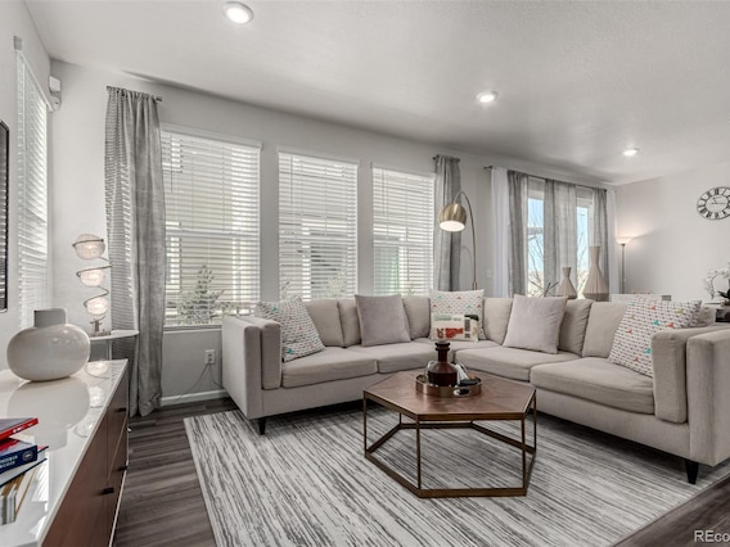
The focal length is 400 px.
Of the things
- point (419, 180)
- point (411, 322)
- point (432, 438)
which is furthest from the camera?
point (419, 180)

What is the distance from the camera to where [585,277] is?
246 inches

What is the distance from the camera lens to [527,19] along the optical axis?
2.52 m

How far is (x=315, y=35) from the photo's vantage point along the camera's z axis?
2.68m

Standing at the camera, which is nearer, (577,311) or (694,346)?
(694,346)

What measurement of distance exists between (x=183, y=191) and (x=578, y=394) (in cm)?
342

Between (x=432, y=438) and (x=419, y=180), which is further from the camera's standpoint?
(x=419, y=180)

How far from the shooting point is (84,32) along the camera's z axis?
268 cm

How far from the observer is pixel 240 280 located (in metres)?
3.74

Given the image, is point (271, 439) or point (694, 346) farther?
point (271, 439)

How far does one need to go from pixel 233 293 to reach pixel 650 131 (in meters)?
4.73

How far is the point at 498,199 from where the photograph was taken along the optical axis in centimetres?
535

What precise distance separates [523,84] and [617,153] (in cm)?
265

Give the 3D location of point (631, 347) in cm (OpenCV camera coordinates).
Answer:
(175, 49, 263)

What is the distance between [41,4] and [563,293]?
18.9 ft

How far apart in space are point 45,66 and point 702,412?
459cm

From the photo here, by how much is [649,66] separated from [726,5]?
0.67 m

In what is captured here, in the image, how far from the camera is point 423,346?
3.56m

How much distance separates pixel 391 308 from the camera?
12.4 feet

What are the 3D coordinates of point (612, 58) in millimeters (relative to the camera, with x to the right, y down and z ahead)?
(1823, -1586, 2954)

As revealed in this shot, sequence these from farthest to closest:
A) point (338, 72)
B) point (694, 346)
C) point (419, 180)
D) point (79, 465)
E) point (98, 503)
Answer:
point (419, 180) → point (338, 72) → point (694, 346) → point (98, 503) → point (79, 465)

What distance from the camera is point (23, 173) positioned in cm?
240

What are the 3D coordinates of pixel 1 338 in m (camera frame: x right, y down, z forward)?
(-1.76, 0.32, 1.95)
